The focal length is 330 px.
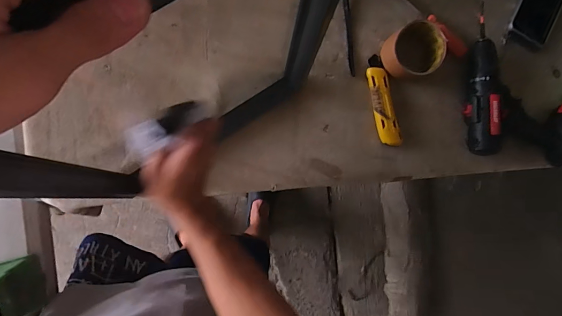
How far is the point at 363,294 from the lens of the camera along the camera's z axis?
4.462 ft

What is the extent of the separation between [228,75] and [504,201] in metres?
1.375

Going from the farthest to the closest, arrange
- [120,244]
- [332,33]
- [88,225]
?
[88,225], [120,244], [332,33]

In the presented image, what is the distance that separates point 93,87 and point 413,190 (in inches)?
47.41

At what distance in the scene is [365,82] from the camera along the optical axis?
530mm

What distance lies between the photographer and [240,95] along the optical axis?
1.619ft

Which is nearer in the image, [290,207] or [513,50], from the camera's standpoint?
[513,50]

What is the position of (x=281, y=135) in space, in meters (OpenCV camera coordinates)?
(0.000, -0.035, 0.512)

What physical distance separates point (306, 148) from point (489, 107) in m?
0.295

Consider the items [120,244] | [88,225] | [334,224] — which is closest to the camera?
[120,244]

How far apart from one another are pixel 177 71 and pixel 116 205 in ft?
2.825

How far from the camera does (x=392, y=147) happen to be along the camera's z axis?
0.543 metres

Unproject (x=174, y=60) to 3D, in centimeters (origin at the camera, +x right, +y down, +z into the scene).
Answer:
(-15.9, -14.6, 49.4)

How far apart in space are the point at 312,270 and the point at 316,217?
22.1 cm

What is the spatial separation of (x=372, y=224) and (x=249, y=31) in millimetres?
1059

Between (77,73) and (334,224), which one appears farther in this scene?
(334,224)

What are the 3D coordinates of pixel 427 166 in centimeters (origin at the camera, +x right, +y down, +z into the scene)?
(25.0, 1.5, 56.3)

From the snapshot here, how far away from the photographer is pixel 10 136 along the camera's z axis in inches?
19.03

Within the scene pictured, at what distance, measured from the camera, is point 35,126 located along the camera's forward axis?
0.460 meters

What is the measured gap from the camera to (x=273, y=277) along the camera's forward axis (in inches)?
51.35

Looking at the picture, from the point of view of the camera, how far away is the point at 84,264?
562mm

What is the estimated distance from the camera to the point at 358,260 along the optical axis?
1366 mm
